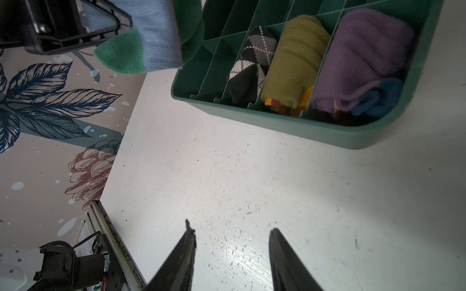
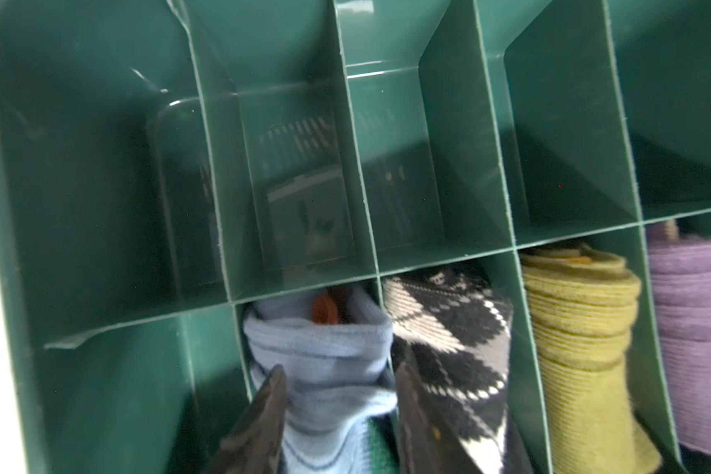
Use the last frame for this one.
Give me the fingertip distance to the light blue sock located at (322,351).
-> 12 mm.
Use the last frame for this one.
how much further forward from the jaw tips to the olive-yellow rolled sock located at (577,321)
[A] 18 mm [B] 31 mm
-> A
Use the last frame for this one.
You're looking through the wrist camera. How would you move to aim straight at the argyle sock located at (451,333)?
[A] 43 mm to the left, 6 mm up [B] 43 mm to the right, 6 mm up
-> B
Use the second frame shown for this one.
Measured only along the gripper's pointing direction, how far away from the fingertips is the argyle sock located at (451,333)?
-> 13 mm.
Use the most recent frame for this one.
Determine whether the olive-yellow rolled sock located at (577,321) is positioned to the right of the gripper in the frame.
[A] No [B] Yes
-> B
